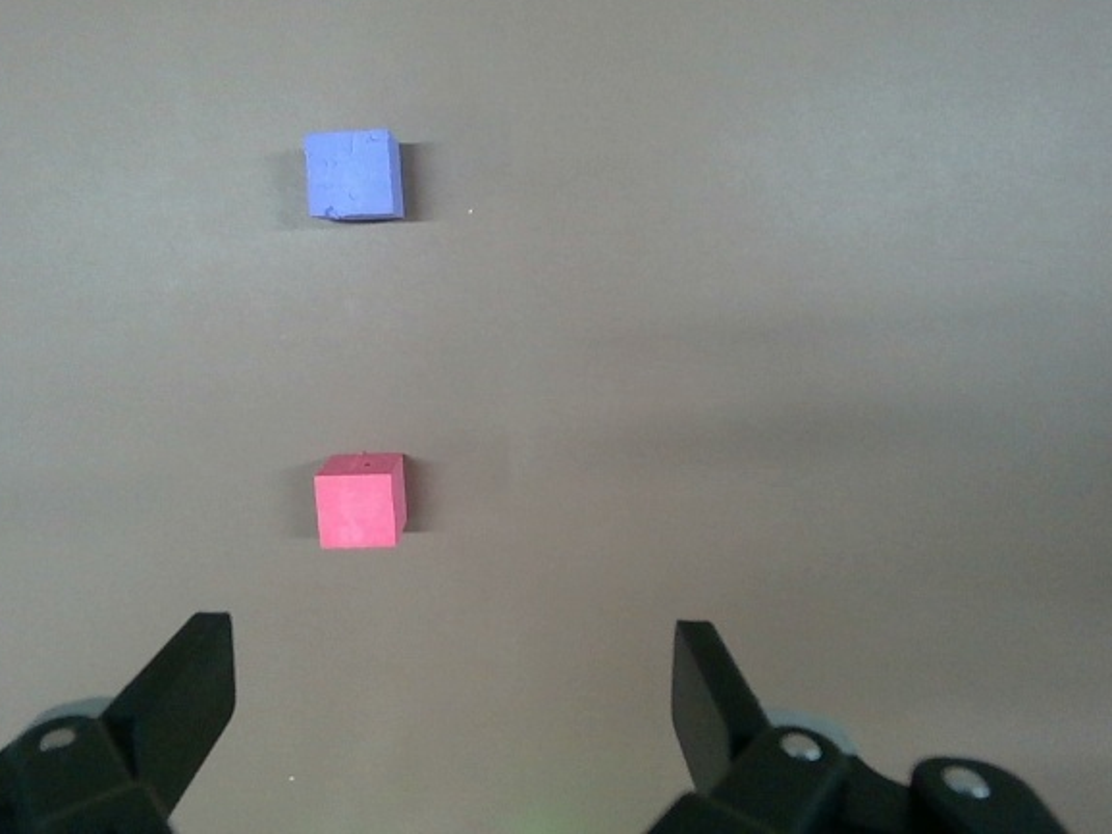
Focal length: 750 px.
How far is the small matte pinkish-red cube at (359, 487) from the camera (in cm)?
59.3
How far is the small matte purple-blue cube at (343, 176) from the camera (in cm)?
53.0
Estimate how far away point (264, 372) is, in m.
0.62
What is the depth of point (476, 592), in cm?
64.8
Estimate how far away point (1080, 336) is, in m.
0.61
